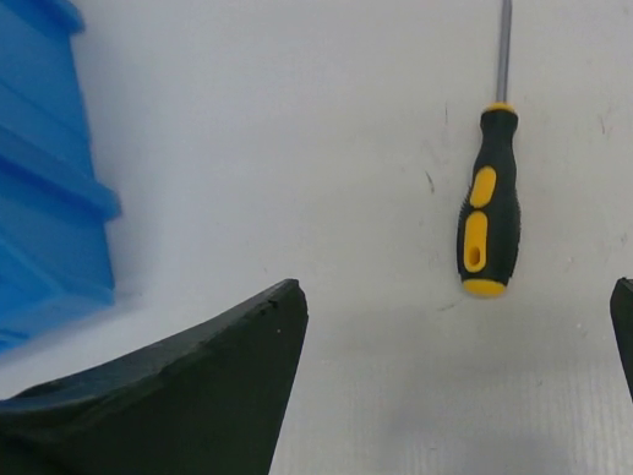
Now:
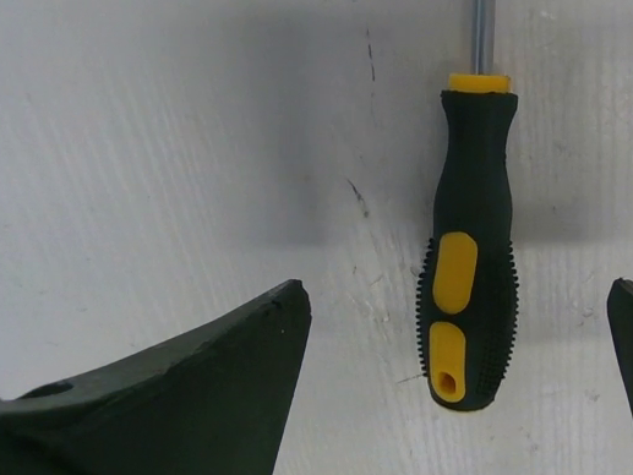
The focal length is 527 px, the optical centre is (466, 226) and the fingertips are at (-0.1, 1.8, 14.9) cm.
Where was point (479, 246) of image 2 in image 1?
[497, 176]
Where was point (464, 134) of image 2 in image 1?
[491, 127]
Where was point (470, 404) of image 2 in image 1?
[490, 274]
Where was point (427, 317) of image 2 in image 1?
[465, 214]
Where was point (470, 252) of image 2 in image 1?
[492, 176]
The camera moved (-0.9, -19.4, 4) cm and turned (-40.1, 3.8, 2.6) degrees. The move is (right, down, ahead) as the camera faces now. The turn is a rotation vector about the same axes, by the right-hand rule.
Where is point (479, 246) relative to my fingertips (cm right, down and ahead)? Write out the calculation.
Match in image 1: (497, 176)
Lens distortion: small
Without the rotation = (497, 176) rotated by (40.1, -3.8, -2.6) degrees = (451, -311)
Shift in y = -311 − 246 = -557 px
Pixels from centre = -311 − 226 = -537 px
Depth = (focal length × move down − pixels from centre × move ahead) ÷ shift = (527 × (-19.4) − (-537) × 4) ÷ (-557) = (-10223.8 − (-2148)) ÷ (-557) = -8075.8 ÷ (-557) = 14.5 cm
Right of the camera = (x − centre x) × depth ÷ focal length = (479 − 466) × 14.5 ÷ 527 = 0.4 cm
Down from the camera = (y − centre y) × depth ÷ focal length = (246 − 226) × 14.5 ÷ 527 = 0.6 cm
From the fingertips = (right, down, depth) − fingertips = (0.4, 0.6, 14.5) − (-0.1, 1.8, 14.9) = (0.5, -1.2, -0.4) cm
Would the fingertips close on that exact spot? maybe
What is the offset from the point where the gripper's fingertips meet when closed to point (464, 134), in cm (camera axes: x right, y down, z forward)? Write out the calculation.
Match in image 1: (491, 127)
Lens distortion: small
Without the rotation = (491, 127) rotated by (40.1, -3.8, -2.6) degrees = (439, -419)
Shift in y = -419 − 134 = -553 px
Pixels from centre = -419 − 226 = -645 px
Depth = (focal length × move down − pixels from centre × move ahead) ÷ shift = (527 × (-19.4) − (-645) × 4) ÷ (-553) = (-10223.8 − (-2580)) ÷ (-553) = -7643.8 ÷ (-553) = 13.8 cm
Right of the camera = (x − centre x) × depth ÷ focal length = (464 − 466) × 13.8 ÷ 527 = -0.1 cm
Down from the camera = (y − centre y) × depth ÷ focal length = (134 − 226) × 13.8 ÷ 527 = -2.4 cm
From the fingertips = (right, down, depth) − fingertips = (-0.1, -2.4, 13.8) − (-0.1, 1.8, 14.9) = (0.0, -4.2, -1.1) cm
Would the fingertips close on that exact spot? no
